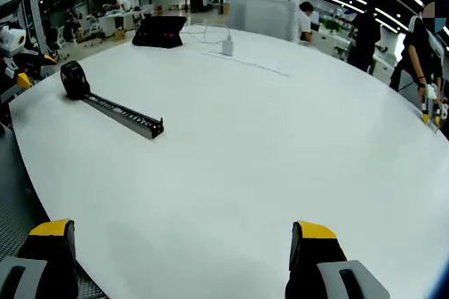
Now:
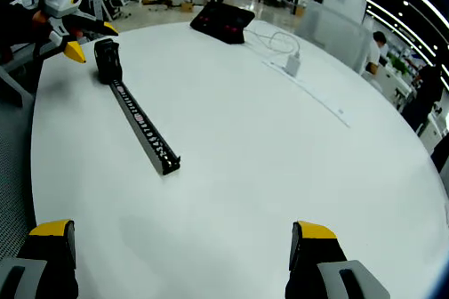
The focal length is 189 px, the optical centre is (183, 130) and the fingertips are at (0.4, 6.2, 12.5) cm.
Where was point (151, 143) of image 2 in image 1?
[135, 121]
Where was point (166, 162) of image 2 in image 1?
[152, 127]
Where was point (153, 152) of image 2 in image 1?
[138, 125]
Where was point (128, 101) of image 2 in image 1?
[103, 103]
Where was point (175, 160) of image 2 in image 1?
[158, 124]
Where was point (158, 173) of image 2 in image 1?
[147, 138]
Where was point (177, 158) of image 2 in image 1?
[159, 122]
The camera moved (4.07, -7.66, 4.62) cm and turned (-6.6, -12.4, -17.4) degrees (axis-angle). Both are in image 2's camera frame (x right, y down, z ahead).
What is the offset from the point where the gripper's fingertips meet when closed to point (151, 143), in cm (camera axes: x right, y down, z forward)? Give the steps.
In image 1: (135, 121)
Lens distortion: small
With the camera's turn undone = (135, 121) rotated by (6.6, 12.4, 17.4) degrees = (184, 92)
Parallax in y = 92 - 143 = -51 px
Pixels from centre = 92 - 130 = -38 px
Depth = (focal length · move down - pixels from centre · move ahead) / parallax = (189 · (-7.66) - (-38) · 4.62) / (-51) = (-1447.74 - (-175.56)) / (-51) = -1272.18 / (-51) = 24.9 cm
Right of the camera = (x - centre x) · depth / focal length = (151 - 183) · 24.9 / 189 = -4.2 cm
Down from the camera = (y - centre y) · depth / focal length = (143 - 130) · 24.9 / 189 = 1.7 cm
Offset = (right, down, depth) - fingertips = (-4.2, 1.7, 24.9) - (0.4, 6.2, 12.5) = (-4.6, -4.5, 12.4) cm
Is that point where the fingertips would close? no
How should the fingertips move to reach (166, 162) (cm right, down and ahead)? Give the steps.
In image 1: (152, 127)
Lens distortion: small
With the camera's turn undone = (152, 127) rotated by (6.6, 12.4, 17.4) degrees = (198, 103)
Parallax in y = 103 - 162 = -59 px
Pixels from centre = 103 - 130 = -27 px
Depth = (focal length · move down - pixels from centre · move ahead) / parallax = (189 · (-7.66) - (-27) · 4.62) / (-59) = (-1447.74 - (-124.74)) / (-59) = -1323 / (-59) = 22.4 cm
Right of the camera = (x - centre x) · depth / focal length = (166 - 183) · 22.4 / 189 = -2.0 cm
Down from the camera = (y - centre y) · depth / focal length = (162 - 130) · 22.4 / 189 = 3.8 cm
Offset = (right, down, depth) - fingertips = (-2.0, 3.8, 22.4) - (0.4, 6.2, 12.5) = (-2.4, -2.4, 9.9) cm
Is that point where the fingertips would close? no
